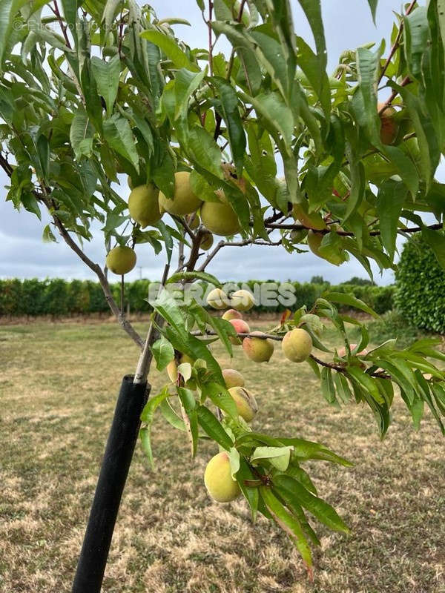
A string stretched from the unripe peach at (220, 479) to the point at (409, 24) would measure 58.9 centimeters.
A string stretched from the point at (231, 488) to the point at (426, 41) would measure 58.2 centimeters.
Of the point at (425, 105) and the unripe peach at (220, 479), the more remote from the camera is the unripe peach at (220, 479).
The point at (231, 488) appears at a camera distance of 83.9 centimeters.
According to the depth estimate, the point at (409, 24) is 64.5 centimeters from the camera.
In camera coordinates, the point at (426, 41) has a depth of 64.6 centimeters.
